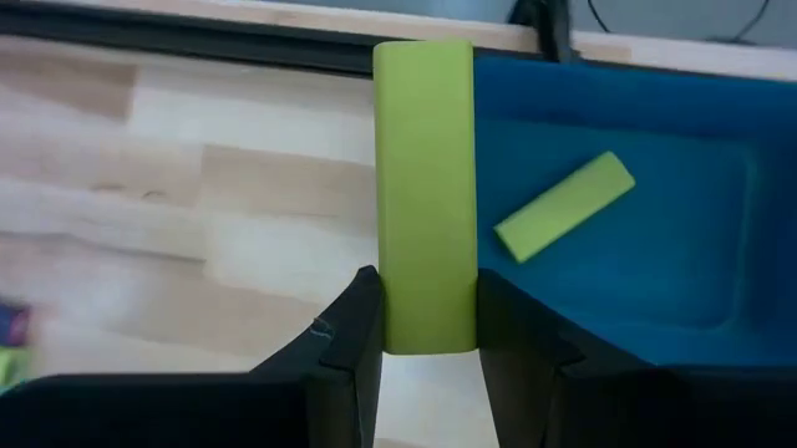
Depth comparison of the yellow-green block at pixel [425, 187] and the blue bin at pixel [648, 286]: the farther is the blue bin.
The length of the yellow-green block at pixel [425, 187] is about 7.4 centimetres.
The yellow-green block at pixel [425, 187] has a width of 2.3 centimetres.
